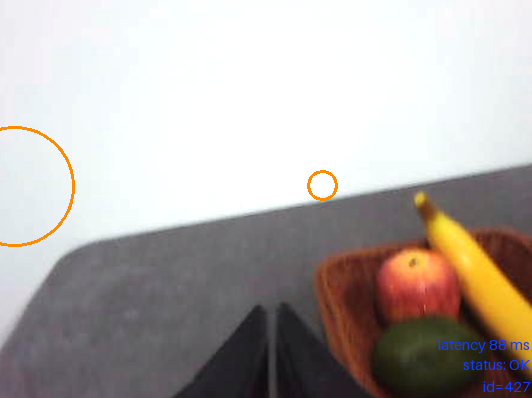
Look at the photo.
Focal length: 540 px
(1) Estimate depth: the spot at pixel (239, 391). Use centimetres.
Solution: 8.6
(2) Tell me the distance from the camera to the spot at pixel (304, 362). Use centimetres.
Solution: 9.4
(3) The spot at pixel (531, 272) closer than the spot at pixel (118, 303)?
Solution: yep
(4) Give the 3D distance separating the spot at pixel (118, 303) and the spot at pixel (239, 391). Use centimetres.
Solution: 56.2
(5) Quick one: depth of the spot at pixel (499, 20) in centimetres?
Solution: 69.6
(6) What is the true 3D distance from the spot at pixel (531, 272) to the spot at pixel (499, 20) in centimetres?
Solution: 38.7
